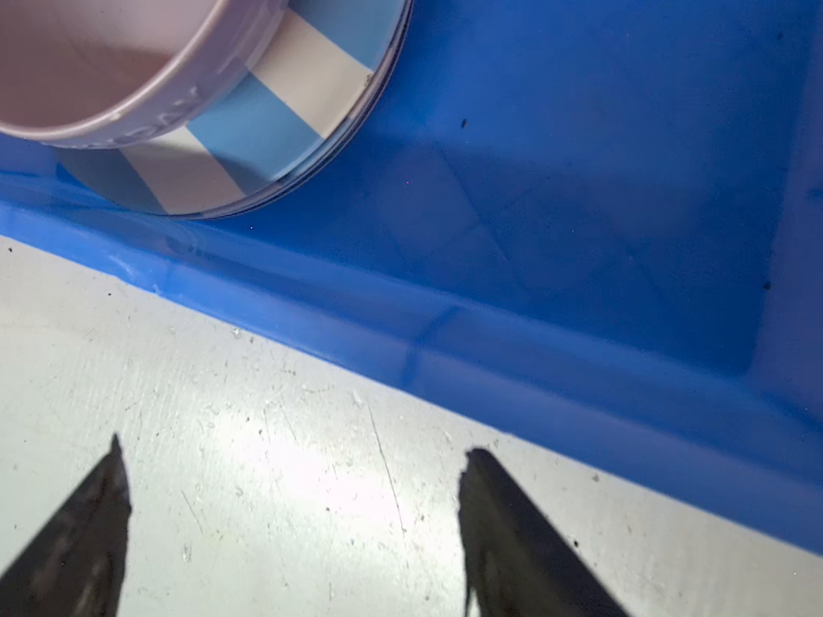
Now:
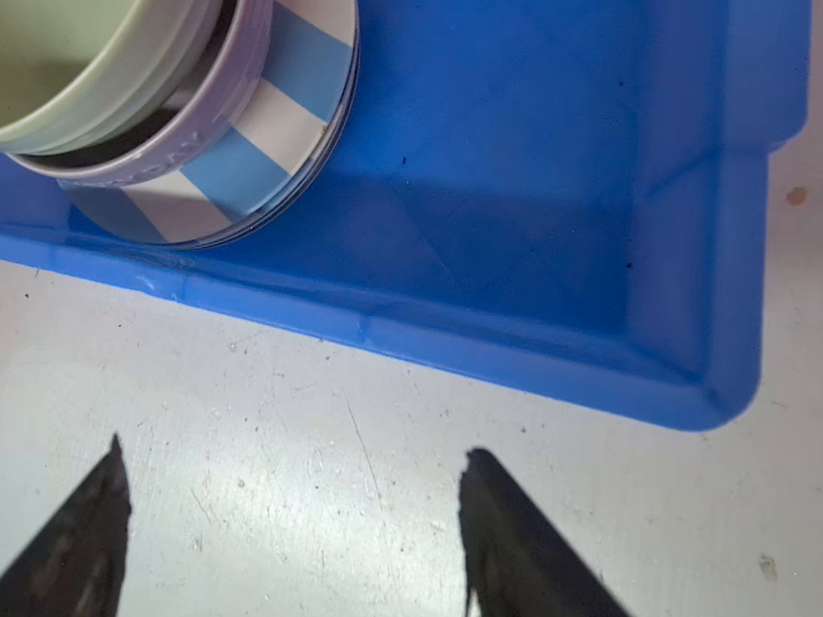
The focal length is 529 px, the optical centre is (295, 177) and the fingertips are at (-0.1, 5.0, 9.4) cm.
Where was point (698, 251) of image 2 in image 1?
out of view
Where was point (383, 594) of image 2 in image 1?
out of view
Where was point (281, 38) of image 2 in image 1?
out of view
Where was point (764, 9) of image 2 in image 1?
out of view
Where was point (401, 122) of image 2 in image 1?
[461, 72]
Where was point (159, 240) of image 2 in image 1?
[157, 210]
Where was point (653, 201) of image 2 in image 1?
out of view
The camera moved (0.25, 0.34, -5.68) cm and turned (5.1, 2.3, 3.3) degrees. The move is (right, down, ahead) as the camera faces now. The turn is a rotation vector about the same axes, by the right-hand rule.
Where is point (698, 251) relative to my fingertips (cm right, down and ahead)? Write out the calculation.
In image 1: out of view, so can't triangulate
Depth: about 15.9 cm
Right of the camera: about 12.2 cm
Down from the camera: about 2.1 cm
From the fingertips = (right, down, depth) - fingertips = (12.2, 2.1, 15.9) - (-0.1, 5.0, 9.4) = (12.3, -2.9, 6.5) cm
If I closed now, would that point be between the fingertips? no
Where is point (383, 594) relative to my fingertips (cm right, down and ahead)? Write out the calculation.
In image 1: out of view, so can't triangulate
Depth: about 25.2 cm
Right of the camera: about 4.3 cm
Down from the camera: about 18.7 cm
From the fingertips = (right, down, depth) - fingertips = (4.3, 18.7, 25.2) - (-0.1, 5.0, 9.4) = (4.4, 13.7, 15.8) cm
If I closed now, would that point be between the fingertips? no
